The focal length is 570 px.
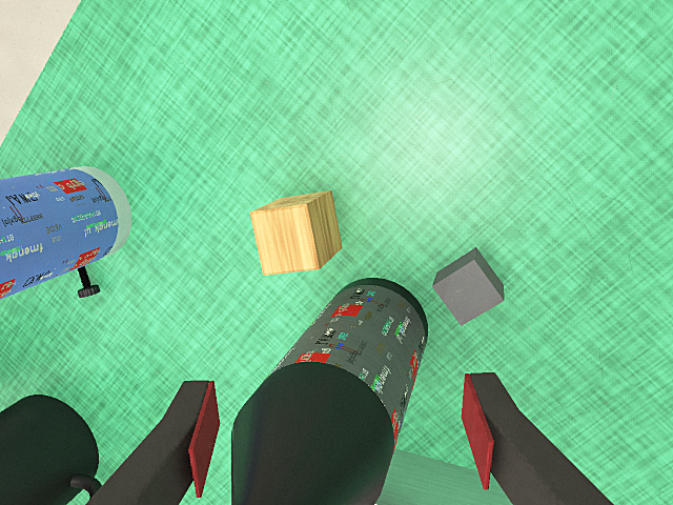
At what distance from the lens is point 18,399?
0.46 meters

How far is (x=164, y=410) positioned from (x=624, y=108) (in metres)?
0.36

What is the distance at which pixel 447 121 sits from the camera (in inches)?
12.46

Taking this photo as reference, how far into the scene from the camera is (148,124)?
0.37 m

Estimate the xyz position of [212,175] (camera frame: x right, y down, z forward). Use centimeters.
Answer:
(-7.9, -4.9, 36.3)

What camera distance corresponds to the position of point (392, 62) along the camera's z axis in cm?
31.6

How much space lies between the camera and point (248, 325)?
38.4 cm

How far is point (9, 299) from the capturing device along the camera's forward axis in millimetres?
435

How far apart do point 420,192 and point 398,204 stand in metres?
0.01

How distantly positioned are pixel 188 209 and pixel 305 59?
0.406 feet

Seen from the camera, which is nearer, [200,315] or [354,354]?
[354,354]

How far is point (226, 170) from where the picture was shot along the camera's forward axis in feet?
1.18

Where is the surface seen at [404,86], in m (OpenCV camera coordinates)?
(0.038, -0.093, 0.318)

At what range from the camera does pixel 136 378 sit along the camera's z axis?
0.42 meters

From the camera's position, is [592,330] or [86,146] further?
[86,146]

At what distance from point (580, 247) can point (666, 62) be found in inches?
3.98

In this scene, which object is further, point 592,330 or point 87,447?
point 87,447

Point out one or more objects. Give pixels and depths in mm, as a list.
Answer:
- mug (45,453): 407 mm
- block (297,233): 303 mm
- bottle (332,403): 215 mm
- bolt (86,284): 401 mm
